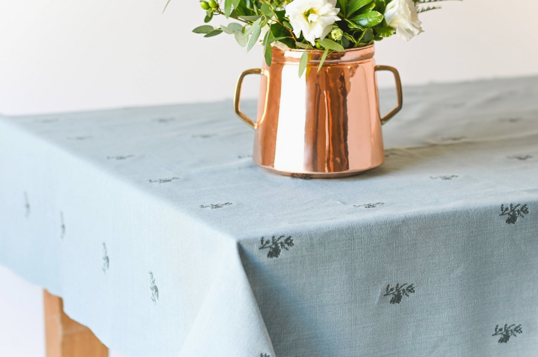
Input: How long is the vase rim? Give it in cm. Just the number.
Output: 12
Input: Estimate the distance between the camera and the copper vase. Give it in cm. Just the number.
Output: 121
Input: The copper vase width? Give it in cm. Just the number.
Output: 19
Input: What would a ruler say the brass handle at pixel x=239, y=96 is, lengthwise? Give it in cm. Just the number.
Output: 7
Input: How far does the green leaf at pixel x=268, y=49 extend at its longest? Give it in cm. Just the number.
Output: 4
